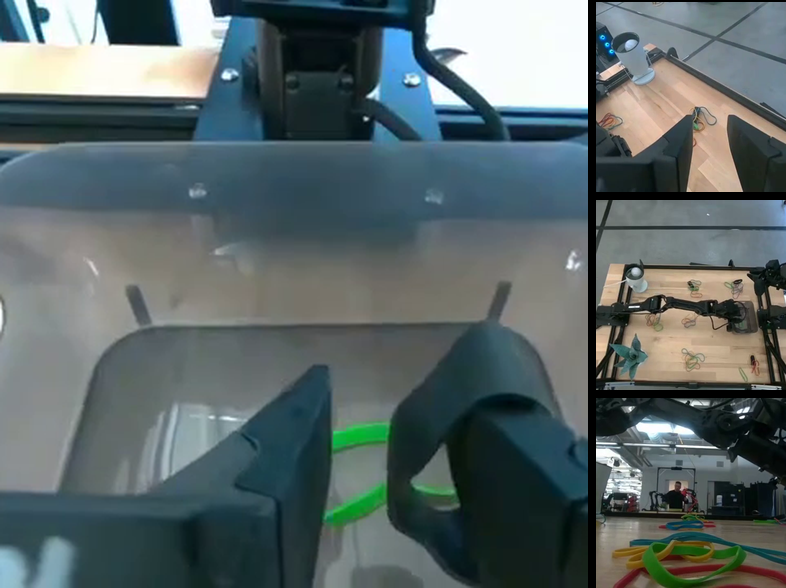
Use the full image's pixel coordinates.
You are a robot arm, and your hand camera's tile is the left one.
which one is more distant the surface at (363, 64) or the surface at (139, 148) surface at (363, 64)
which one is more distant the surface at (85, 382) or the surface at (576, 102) surface at (576, 102)
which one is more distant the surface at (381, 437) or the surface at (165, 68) surface at (165, 68)
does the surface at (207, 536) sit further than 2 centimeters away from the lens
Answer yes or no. yes
